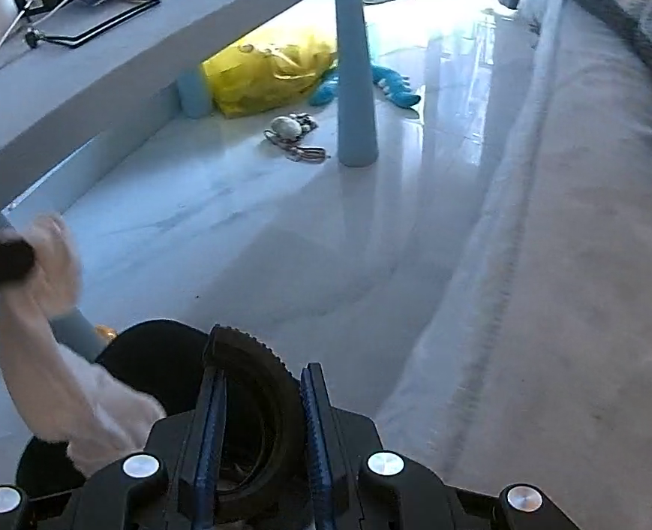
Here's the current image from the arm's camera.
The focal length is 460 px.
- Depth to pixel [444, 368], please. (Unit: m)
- 0.207 m.
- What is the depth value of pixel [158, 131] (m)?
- 1.077 m.
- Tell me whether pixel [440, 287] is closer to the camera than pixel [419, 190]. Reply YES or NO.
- YES.
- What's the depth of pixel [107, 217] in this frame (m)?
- 0.886 m.
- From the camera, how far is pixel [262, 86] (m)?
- 1.041 m.
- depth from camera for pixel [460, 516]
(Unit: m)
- 0.069 m.
